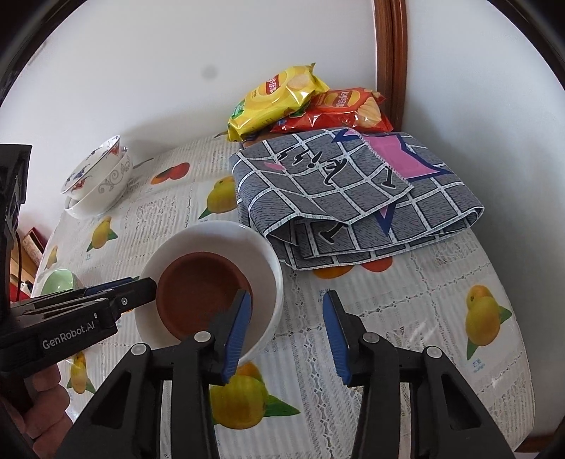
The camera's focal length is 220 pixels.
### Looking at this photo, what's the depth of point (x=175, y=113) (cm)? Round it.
About 37 centimetres from the camera.

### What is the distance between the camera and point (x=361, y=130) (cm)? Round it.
Estimated at 28 centimetres.

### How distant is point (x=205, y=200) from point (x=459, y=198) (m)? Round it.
0.31 metres or so.

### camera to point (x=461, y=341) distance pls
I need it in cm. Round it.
Roughly 14 centimetres.

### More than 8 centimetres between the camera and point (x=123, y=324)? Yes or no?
yes

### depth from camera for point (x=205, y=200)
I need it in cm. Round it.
Roughly 28 centimetres from the viewpoint.

